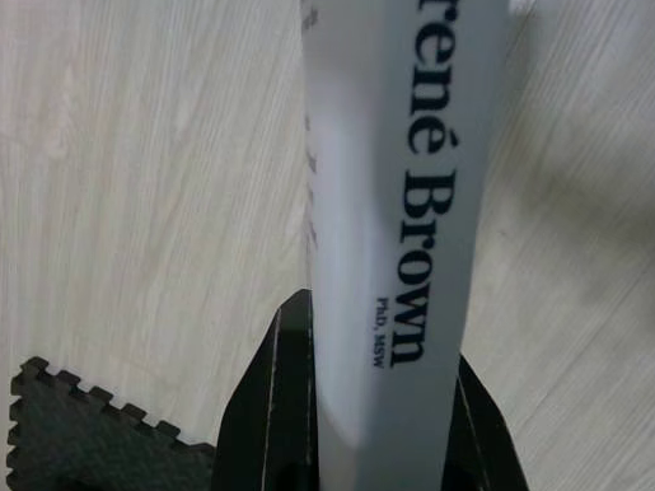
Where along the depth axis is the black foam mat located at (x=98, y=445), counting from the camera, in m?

0.71 meters

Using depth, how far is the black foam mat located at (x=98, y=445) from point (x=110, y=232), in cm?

33 centimeters

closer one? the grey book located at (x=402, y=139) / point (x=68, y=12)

the grey book located at (x=402, y=139)

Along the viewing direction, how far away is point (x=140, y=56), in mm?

500 millimeters

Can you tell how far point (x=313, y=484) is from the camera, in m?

0.06 meters

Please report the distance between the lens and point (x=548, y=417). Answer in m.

0.51 meters

